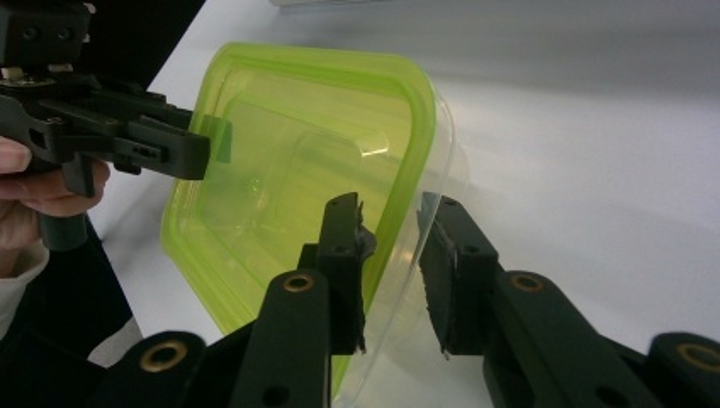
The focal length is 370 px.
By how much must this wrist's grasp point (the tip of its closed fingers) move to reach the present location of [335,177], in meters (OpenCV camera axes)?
(-0.019, -0.018, 0.051)

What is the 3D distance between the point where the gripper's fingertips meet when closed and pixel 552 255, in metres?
0.061

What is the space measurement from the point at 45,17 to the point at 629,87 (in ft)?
0.933

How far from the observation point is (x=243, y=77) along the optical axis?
181 mm

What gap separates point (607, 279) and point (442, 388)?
6.6cm

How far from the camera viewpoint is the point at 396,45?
0.721ft

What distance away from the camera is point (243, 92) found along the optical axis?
18.4 centimetres

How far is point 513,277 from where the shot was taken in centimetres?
7.1

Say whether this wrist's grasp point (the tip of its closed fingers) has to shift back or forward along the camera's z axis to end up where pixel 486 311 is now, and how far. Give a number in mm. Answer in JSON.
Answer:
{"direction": "back", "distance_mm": 40}

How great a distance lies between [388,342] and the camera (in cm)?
14.9

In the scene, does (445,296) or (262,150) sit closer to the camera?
(445,296)

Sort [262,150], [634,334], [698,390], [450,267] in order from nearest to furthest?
[698,390] → [450,267] → [634,334] → [262,150]

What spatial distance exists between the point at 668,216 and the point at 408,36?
0.159 meters

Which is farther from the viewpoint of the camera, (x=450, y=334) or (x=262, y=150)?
(x=262, y=150)

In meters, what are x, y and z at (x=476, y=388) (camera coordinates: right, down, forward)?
(0.040, 0.063, 0.125)

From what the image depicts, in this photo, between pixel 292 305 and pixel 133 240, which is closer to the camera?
pixel 292 305

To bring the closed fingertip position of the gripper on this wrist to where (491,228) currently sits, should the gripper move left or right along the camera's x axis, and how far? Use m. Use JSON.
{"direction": "right", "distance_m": 0.042}

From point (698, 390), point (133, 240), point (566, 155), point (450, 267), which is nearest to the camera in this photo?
point (698, 390)

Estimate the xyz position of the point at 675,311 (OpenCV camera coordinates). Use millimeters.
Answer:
(89, 31, 104)

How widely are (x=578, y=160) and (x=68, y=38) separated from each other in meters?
0.278

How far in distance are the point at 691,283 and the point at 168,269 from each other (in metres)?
0.285

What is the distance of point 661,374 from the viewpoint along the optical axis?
0.176 feet

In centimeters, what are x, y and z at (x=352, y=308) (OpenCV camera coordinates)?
(-0.1, 2.1, 7.4)

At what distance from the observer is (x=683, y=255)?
4.22 inches

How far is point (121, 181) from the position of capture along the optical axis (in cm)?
39.0

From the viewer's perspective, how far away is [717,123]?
0.375 feet

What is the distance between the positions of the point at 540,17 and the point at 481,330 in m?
0.155
